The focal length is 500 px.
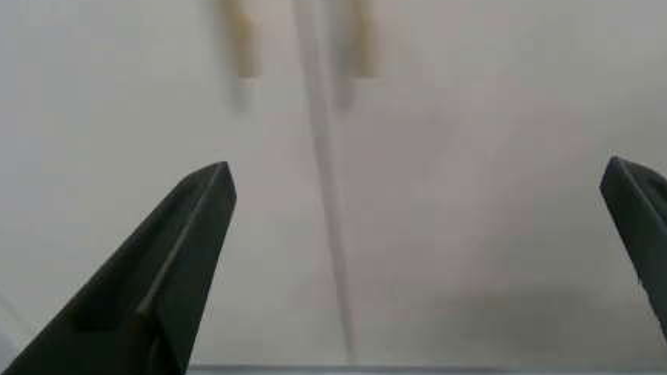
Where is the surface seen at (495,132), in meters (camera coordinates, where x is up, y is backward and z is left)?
(0.043, -0.381, -0.127)

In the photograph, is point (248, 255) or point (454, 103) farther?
point (248, 255)

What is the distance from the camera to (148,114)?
40.0 centimetres

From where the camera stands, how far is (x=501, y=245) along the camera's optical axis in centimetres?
47.3

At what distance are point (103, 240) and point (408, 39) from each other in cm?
36.5

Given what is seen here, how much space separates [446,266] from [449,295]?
55 millimetres

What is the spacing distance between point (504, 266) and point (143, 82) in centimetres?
37.0

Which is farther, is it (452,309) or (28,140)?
(452,309)

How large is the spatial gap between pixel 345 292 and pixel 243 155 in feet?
0.693

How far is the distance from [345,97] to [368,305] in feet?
0.918

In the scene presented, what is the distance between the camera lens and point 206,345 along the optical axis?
0.657 meters

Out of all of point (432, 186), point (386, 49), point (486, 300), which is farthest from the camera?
point (486, 300)

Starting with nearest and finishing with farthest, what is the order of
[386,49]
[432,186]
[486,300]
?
[386,49]
[432,186]
[486,300]

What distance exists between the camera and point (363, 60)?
0.349 m

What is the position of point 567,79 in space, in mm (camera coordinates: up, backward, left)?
(78, -342, -168)

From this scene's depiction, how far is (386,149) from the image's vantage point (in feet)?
1.324

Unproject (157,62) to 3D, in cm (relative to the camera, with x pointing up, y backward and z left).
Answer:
(8.9, -36.6, 12.4)

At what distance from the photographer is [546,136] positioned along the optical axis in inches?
14.91

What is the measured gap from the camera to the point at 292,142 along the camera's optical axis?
40.6 cm

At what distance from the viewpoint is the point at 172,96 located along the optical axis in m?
0.386

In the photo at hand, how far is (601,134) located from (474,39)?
0.137m

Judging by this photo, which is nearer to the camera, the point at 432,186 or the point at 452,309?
the point at 432,186

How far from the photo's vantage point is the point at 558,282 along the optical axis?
0.506 meters
